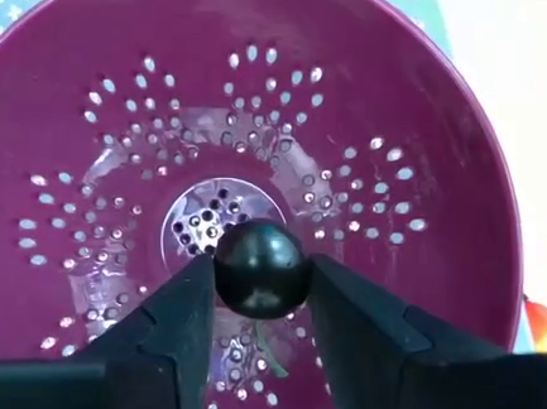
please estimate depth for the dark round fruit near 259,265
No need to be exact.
4 inches.
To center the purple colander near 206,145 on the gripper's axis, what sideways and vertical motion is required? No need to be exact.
Left 1 inch, then up 1 inch.
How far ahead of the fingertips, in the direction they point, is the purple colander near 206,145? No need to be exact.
2 inches.
